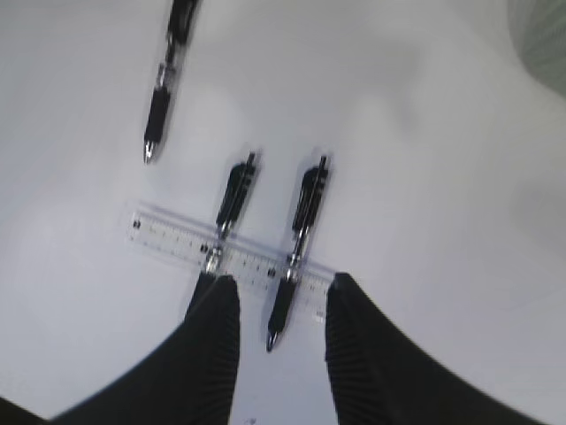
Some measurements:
Operator: Is the pen at x=296, y=252 within a radius of 0.4m around the gripper fingertips? Write 1 for yes and 0 for no.
Robot: 1
